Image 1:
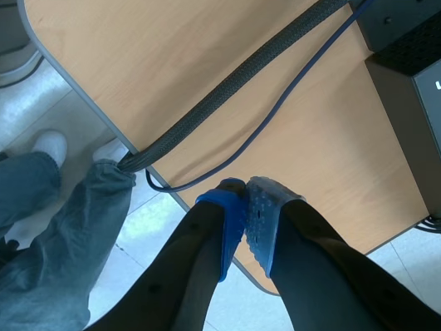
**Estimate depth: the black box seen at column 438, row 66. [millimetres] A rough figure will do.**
238

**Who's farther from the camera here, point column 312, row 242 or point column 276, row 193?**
point column 276, row 193

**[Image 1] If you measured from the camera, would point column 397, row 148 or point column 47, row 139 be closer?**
point column 397, row 148

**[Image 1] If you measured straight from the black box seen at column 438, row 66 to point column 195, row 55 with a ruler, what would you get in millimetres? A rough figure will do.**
189

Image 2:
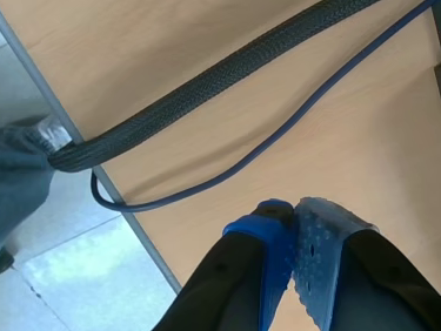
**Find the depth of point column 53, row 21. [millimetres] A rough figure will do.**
282

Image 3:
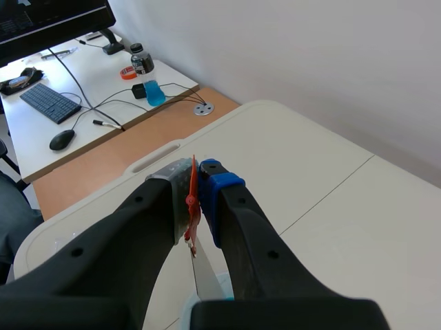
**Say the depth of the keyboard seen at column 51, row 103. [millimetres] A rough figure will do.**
1128

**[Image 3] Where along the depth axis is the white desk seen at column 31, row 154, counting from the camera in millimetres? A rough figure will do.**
930

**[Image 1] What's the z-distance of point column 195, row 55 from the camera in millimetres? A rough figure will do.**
295

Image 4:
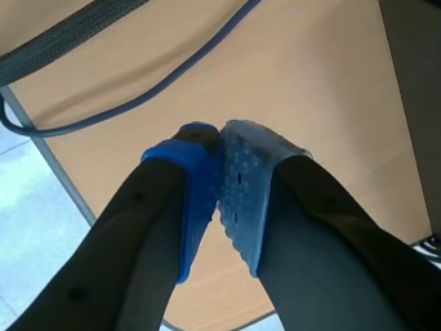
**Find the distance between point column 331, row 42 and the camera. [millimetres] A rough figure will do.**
319

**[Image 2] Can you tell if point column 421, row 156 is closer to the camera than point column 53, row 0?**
No

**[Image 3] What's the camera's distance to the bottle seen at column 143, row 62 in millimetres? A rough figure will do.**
897

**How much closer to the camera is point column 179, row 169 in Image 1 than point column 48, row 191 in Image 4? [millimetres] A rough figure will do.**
823

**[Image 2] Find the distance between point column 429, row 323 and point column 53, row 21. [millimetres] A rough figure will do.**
271

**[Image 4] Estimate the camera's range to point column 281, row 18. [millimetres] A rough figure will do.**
305

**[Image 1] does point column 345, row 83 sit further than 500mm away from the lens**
No

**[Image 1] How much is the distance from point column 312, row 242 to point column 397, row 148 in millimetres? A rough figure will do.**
315

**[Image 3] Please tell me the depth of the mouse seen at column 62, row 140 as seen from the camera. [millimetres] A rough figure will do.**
933

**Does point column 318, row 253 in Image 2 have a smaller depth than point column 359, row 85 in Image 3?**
Yes

